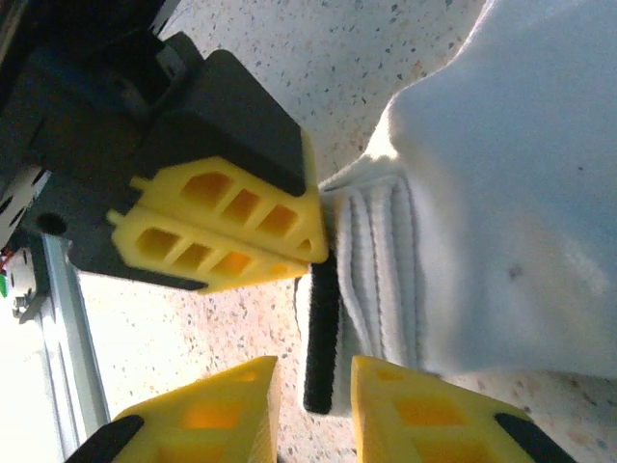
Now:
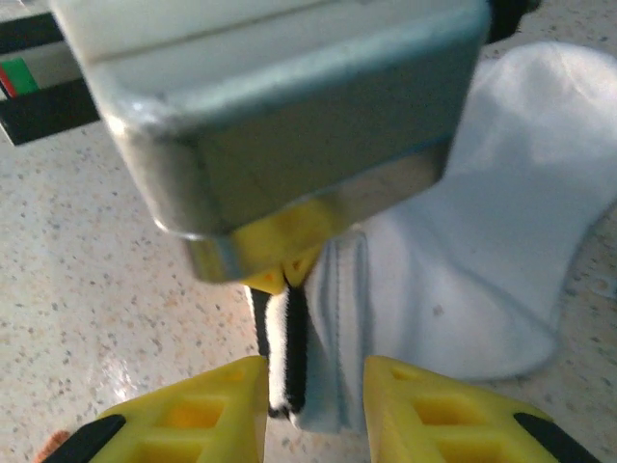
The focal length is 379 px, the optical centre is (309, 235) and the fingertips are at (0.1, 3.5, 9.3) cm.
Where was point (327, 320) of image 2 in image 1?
[361, 300]
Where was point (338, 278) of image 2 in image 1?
[373, 242]
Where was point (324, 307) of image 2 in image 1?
[356, 285]
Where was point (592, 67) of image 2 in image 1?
out of view
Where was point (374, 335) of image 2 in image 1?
[426, 312]
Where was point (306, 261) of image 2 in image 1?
[316, 237]
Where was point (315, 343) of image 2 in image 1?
[349, 329]
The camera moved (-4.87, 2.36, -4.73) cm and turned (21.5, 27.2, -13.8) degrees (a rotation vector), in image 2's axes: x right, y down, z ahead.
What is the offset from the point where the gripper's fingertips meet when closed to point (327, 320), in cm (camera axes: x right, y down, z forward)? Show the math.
Match in image 1: (361, 300)
Lens distortion: small
With the camera's turn undone = (361, 300) rotated by (-21.5, -27.2, 13.8) degrees = (126, 465)
Shift in x = 126 - 327 = -201 px
Pixels from centre = 126 - 309 = -183 px
Depth = (focal length · move right - pixels from centre · move ahead) / shift = (379 · (-4.87) - (-183) · (-4.73)) / (-201) = (-1845.73 - 865.59) / (-201) = -2711.32 / (-201) = 13.5 cm
Right of the camera = (x - centre x) · depth / focal length = (327 - 309) · 13.5 / 379 = 0.6 cm
Down from the camera = (y - centre y) · depth / focal length = (320 - 235) · 13.5 / 379 = 3.0 cm
From the fingertips = (right, down, depth) - fingertips = (0.6, 3.0, 13.5) - (0.1, 3.5, 9.3) = (0.5, -0.5, 4.2) cm
Between the fingers? no
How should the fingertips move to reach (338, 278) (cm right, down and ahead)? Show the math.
Match in image 1: (373, 242)
Lens distortion: small
With the camera's turn undone = (373, 242) rotated by (-21.5, -27.2, 13.8) degrees = (162, 391)
Shift in x = 162 - 338 = -176 px
Pixels from centre = 162 - 309 = -147 px
Depth = (focal length · move right - pixels from centre · move ahead) / shift = (379 · (-4.87) - (-147) · (-4.73)) / (-176) = (-1845.73 - 695.31) / (-176) = -2541.04 / (-176) = 14.4 cm
Right of the camera = (x - centre x) · depth / focal length = (338 - 309) · 14.4 / 379 = 1.1 cm
Down from the camera = (y - centre y) · depth / focal length = (278 - 235) · 14.4 / 379 = 1.6 cm
From the fingertips = (right, down, depth) - fingertips = (1.1, 1.6, 14.4) - (0.1, 3.5, 9.3) = (1.0, -1.9, 5.1) cm
Between the fingers? no
